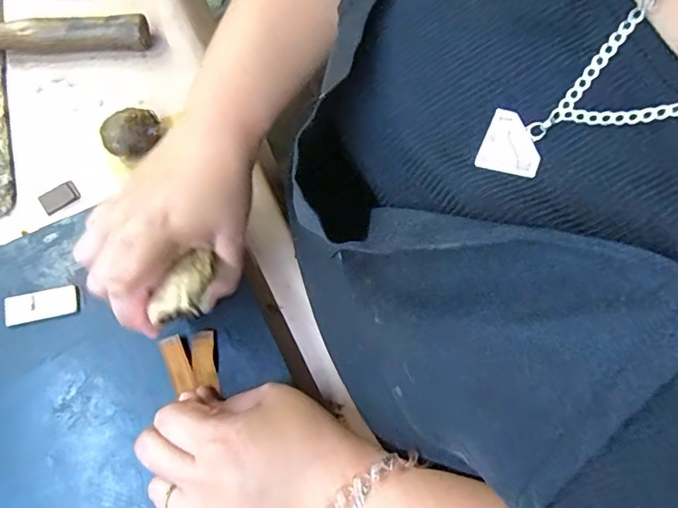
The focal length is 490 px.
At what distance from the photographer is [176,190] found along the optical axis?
0.301 m

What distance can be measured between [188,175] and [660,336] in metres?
0.262

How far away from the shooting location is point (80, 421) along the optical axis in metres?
0.320

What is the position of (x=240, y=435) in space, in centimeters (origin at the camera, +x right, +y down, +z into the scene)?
(-5.3, 9.8, 26.3)

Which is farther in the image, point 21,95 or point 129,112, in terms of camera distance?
point 21,95

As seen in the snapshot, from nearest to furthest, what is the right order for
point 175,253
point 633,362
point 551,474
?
point 633,362 → point 551,474 → point 175,253

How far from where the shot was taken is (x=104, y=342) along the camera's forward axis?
337 millimetres

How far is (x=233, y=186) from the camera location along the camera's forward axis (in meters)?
0.318

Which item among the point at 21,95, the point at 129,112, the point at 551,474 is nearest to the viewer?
the point at 551,474

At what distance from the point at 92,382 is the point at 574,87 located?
1.079ft

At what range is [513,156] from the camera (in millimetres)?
161

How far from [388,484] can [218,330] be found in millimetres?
157

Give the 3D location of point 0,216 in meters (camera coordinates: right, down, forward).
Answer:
(-0.277, -0.031, 0.395)

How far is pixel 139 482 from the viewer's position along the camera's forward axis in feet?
1.005

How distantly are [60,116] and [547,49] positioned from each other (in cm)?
42.8

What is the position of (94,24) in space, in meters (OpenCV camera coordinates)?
(-0.224, -0.210, 0.442)

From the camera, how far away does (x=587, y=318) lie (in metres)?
0.136

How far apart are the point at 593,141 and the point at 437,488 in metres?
0.185

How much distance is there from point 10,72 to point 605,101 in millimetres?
503

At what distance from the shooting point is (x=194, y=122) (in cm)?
31.4

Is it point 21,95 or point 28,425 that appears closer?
point 28,425

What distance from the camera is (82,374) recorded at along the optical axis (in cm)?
33.0
